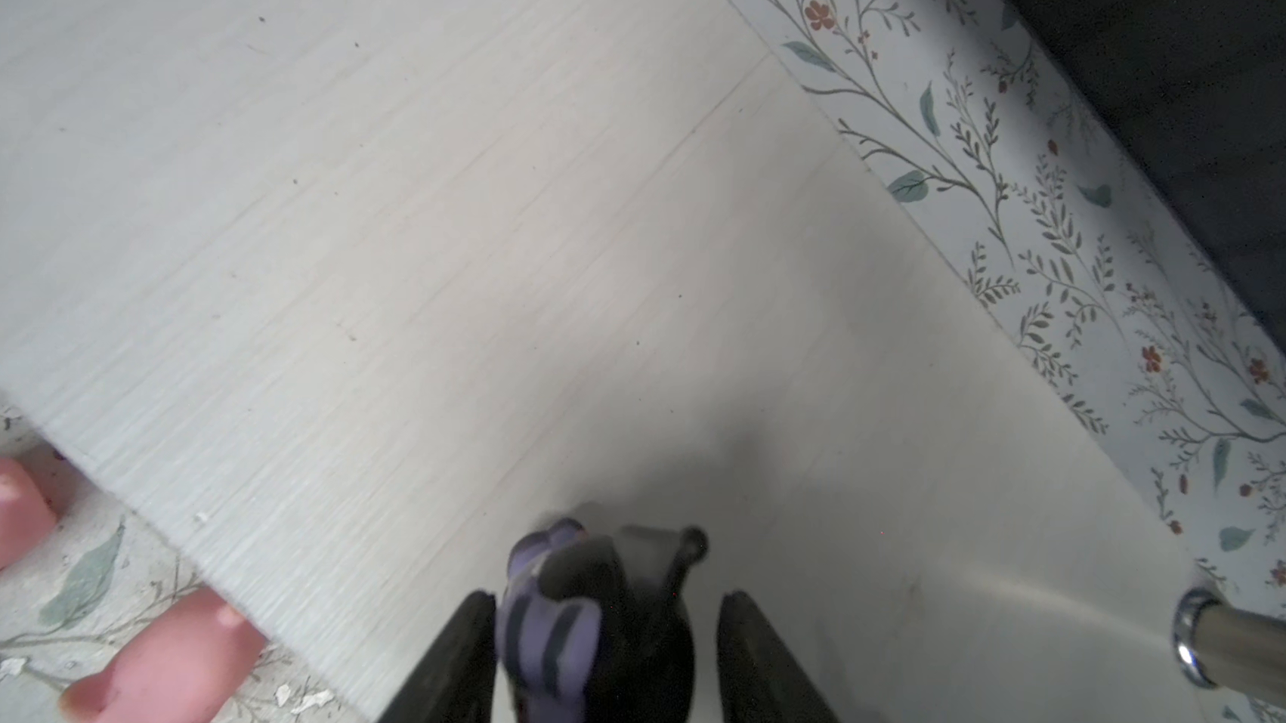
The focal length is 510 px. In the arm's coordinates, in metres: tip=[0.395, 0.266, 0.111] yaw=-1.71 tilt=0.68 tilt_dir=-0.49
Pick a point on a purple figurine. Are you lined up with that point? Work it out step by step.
Purple figurine: at (547, 641)
Where the gripper would land, going straight down: (604, 619)
Gap right in the picture ≈ -0.014 m
Gap up in the picture ≈ 0.006 m, ignoring height (the point only appears below the landing spot because of the viewpoint)
Picture right, in the arm's axes = (cos(yaw), sin(yaw)) = (cos(-1.71), sin(-1.71)) = (-0.139, -0.990)
Picture up, in the arm's axes = (-sin(yaw), cos(yaw)) = (0.990, -0.139)
Move = gap right * picture right + gap up * picture up = -0.014 * (-0.139, -0.990) + 0.006 * (0.990, -0.139) = (0.008, 0.013) m
New position = tip + move = (0.395, 0.266) + (0.008, 0.013) = (0.403, 0.279) m
Distance to move = sqrt(0.008^2 + 0.013^2) = 0.015 m
Lined up (within 0.02 m)? 0.015 < 0.02, so yes
